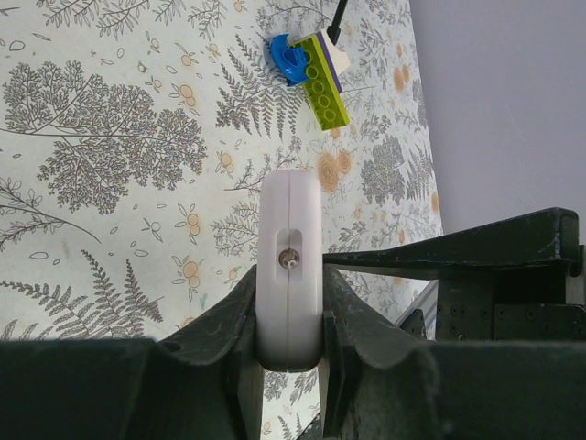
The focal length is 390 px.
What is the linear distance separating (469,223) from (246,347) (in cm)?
75.2

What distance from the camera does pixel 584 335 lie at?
0.463ft

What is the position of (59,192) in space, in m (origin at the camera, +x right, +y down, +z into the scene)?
(-0.131, -0.015, 0.223)

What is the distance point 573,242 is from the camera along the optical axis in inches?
5.79

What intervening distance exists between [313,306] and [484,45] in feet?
2.375

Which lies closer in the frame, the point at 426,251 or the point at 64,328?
the point at 426,251

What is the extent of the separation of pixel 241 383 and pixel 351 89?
0.475 meters

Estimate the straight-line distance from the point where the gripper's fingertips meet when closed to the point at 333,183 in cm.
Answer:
31.2

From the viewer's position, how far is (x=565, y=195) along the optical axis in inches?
25.45

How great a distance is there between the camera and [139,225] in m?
0.260

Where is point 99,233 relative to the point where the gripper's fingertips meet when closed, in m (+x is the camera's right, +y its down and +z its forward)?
(-0.118, -0.012, 0.090)

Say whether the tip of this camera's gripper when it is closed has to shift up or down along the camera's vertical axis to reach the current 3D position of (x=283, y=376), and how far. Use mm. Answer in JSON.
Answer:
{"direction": "down", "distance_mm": 124}

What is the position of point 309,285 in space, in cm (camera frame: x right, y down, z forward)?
(0.4, 1.7, 10.0)

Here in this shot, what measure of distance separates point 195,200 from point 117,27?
0.404ft

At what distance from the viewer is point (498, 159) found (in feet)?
2.275

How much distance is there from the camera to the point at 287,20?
0.401 metres

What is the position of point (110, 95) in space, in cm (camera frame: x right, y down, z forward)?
(-11.5, -7.8, 24.9)

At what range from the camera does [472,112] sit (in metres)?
0.699

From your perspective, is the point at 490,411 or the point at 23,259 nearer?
the point at 490,411

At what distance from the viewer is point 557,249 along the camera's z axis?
0.478 ft

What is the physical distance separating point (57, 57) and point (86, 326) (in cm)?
15.5

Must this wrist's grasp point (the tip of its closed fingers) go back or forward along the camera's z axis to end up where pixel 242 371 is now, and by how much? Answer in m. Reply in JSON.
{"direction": "back", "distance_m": 0.071}

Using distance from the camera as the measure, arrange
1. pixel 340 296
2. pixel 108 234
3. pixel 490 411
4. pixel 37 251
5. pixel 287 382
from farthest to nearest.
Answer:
pixel 287 382, pixel 108 234, pixel 37 251, pixel 340 296, pixel 490 411

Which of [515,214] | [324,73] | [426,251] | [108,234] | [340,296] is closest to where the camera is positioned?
[340,296]

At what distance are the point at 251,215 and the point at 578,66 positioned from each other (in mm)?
591

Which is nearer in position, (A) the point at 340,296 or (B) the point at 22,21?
(A) the point at 340,296

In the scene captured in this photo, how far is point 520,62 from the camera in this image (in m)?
0.639
